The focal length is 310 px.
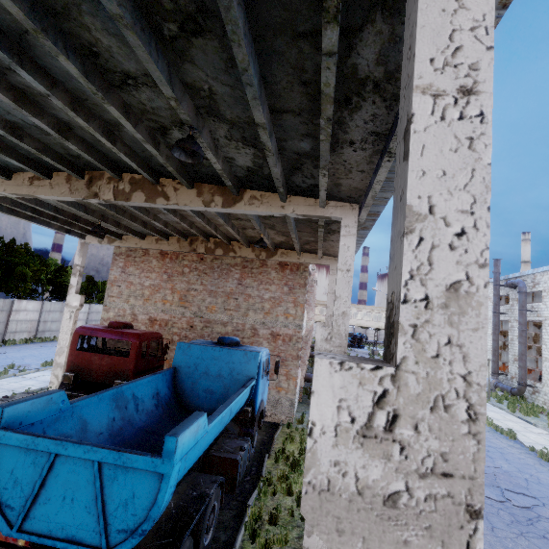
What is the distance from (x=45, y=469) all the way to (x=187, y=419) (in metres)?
1.93

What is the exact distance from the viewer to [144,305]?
1626 centimetres

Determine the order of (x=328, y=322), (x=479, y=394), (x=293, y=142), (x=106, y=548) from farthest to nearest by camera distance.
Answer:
(x=328, y=322) > (x=293, y=142) > (x=106, y=548) > (x=479, y=394)

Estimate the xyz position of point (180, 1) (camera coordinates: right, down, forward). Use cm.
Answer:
(-100, -290, 328)

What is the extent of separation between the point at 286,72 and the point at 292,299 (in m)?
12.0

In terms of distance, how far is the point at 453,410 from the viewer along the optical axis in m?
1.33

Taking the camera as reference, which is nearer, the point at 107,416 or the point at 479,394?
the point at 479,394

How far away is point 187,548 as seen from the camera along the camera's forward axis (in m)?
5.19

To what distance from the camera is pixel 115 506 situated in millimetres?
4213

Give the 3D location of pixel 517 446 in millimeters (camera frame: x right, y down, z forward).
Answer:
(11798, 8338, 14615)

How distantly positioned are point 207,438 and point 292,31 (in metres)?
6.52

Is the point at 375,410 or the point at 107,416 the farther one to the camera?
the point at 107,416

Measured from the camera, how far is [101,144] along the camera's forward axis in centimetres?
729

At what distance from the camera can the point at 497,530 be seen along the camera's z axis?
8116mm

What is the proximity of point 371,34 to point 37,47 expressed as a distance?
15.1ft

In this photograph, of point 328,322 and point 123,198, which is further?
point 328,322

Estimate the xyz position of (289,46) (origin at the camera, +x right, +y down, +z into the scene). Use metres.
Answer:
(0.18, -2.64, 3.55)

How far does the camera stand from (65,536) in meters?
4.25

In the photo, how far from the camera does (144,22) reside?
142 inches

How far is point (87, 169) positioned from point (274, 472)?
10.8 m

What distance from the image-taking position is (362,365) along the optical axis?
1.41 m

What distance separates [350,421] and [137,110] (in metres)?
6.15

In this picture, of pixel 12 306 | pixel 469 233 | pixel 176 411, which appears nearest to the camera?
pixel 469 233
